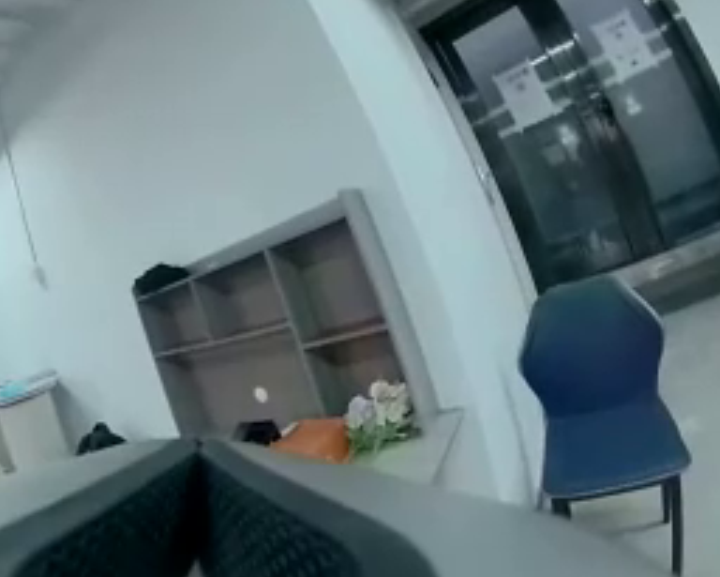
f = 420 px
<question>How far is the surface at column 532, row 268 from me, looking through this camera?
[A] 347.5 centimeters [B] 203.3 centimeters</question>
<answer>A</answer>
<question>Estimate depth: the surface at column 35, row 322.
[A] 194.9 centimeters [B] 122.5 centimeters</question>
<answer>A</answer>
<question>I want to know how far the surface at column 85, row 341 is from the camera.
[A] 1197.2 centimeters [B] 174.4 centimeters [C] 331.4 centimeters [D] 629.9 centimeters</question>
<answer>B</answer>
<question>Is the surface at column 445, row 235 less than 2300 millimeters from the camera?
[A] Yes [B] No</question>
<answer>A</answer>
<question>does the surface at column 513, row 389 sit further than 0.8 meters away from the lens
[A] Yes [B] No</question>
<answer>A</answer>
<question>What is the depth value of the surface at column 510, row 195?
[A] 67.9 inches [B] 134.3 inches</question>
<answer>B</answer>
